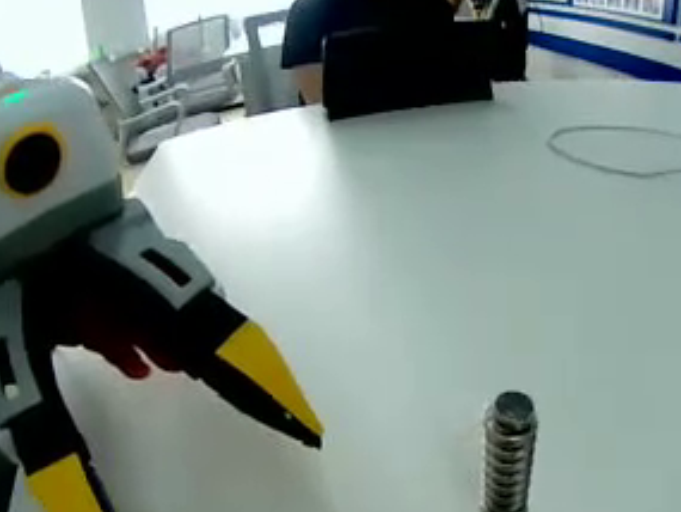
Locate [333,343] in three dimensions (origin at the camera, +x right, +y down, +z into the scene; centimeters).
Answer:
(-0.4, 4.3, 25.1)

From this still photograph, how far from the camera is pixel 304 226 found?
1.229ft

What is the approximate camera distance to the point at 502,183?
0.396 m

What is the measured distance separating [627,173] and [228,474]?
40.2cm

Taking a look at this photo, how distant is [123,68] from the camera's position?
3920 millimetres

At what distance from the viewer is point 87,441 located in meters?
0.218

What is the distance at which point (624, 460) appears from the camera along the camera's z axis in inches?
6.19

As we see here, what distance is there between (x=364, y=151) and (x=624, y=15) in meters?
3.107

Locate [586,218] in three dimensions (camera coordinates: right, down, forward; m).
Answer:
(0.173, -0.030, 0.327)

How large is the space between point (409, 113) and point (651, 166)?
30.9 cm

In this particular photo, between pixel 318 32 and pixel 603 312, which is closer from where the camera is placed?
pixel 603 312

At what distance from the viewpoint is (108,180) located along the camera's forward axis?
0.181 metres

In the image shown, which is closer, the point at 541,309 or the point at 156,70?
the point at 541,309

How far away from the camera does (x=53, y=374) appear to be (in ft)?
0.509

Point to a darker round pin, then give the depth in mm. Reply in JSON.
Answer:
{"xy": [517, 410], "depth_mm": 122}

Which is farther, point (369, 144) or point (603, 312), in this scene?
point (369, 144)

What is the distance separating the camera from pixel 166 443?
20.9 centimetres

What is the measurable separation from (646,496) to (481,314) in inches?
5.07
